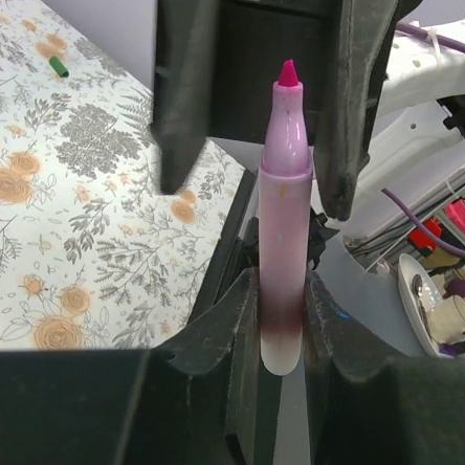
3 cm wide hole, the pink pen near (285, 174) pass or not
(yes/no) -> yes
